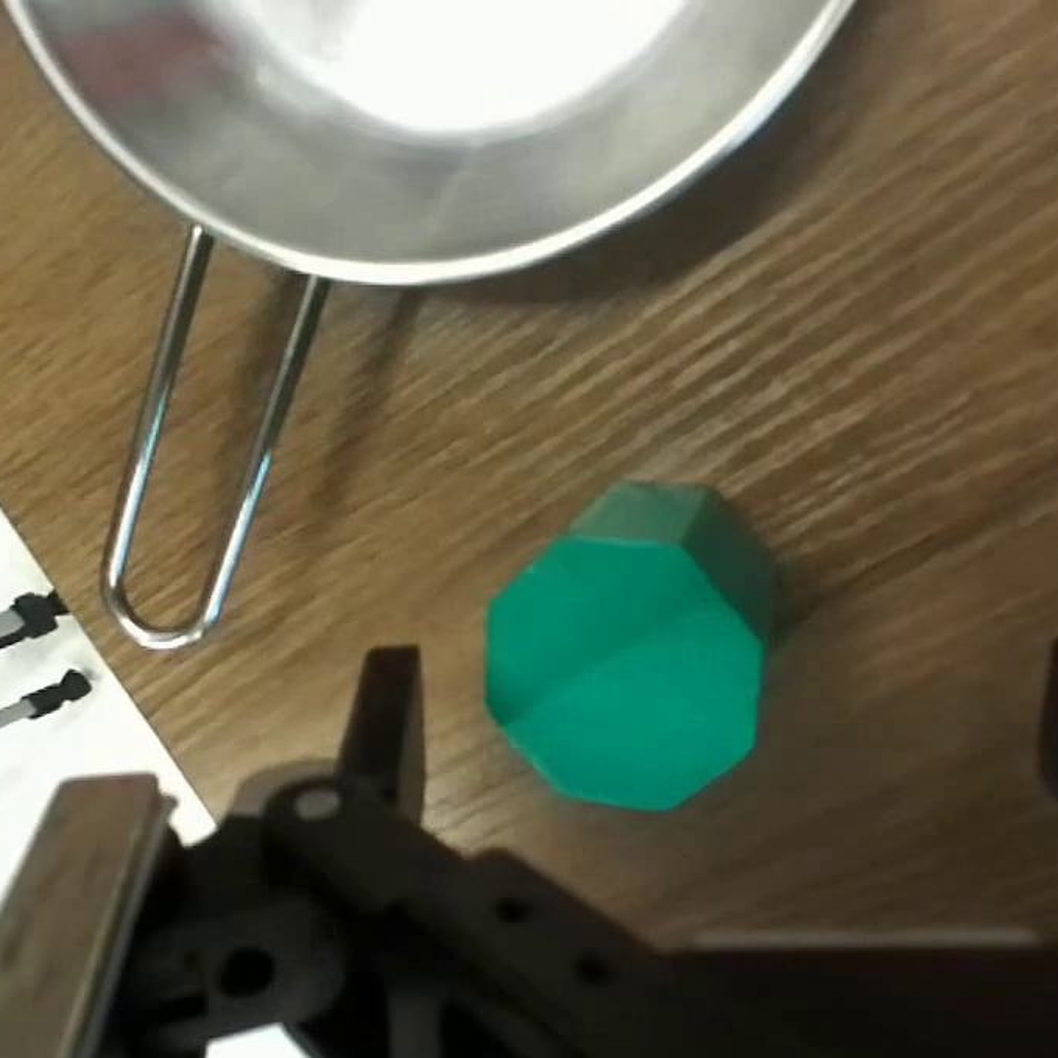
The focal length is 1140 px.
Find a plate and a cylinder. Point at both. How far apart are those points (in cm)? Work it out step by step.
Plate: pixel (423, 234), depth ≈ 17.4 cm
Cylinder: pixel (625, 670), depth ≈ 15.8 cm
Difference in the image plane ≈ 7.1 cm
Depth difference = 17.4 − 15.8 = 1.6 cm
Total distance = √(difference in the image plane² + depth difference²) = √(7.1² + 1.6²) = 7.3 cm
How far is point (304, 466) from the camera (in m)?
0.210
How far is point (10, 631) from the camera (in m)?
0.998
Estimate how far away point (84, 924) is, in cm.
9.5
